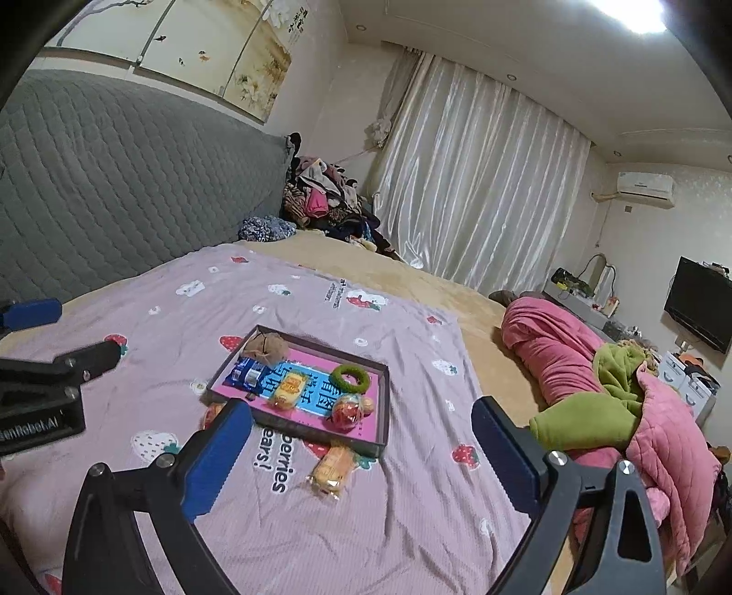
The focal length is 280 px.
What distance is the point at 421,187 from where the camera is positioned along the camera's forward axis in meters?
2.446

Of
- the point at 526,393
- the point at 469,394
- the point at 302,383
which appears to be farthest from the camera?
the point at 526,393

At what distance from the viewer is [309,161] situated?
1.974 meters

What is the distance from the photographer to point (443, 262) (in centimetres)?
274.1

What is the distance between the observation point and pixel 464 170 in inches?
93.37

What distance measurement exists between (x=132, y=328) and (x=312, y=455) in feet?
1.480

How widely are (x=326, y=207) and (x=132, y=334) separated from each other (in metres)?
1.642

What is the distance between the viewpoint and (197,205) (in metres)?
0.901

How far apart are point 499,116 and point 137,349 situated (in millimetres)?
3322

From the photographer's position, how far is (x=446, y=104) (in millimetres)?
2096

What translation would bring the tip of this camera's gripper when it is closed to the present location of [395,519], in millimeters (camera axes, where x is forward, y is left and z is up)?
(180, -42, -232)

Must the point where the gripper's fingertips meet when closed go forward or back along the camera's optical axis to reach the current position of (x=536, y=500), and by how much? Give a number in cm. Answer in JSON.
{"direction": "back", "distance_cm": 7.3}

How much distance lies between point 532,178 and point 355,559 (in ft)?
10.880

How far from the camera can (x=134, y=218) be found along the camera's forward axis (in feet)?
1.938

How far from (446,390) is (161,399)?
596 mm

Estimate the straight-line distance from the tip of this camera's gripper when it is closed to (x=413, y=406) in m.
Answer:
0.459

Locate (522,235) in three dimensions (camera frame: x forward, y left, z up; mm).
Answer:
(2618, -1728, 927)

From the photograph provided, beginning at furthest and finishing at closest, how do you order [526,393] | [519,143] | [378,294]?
[519,143] > [378,294] > [526,393]

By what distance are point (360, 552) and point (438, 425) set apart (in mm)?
319

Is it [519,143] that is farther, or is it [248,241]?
[519,143]

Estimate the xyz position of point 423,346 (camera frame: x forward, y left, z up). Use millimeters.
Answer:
(792, -171, -75)

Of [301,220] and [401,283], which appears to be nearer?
[401,283]

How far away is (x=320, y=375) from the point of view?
562mm

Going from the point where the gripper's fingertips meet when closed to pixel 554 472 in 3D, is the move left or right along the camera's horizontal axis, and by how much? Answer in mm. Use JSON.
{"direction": "right", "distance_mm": 55}

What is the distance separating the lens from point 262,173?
4.481 ft

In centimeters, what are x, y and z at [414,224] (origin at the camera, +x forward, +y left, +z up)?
(257.4, -49.2, 92.6)
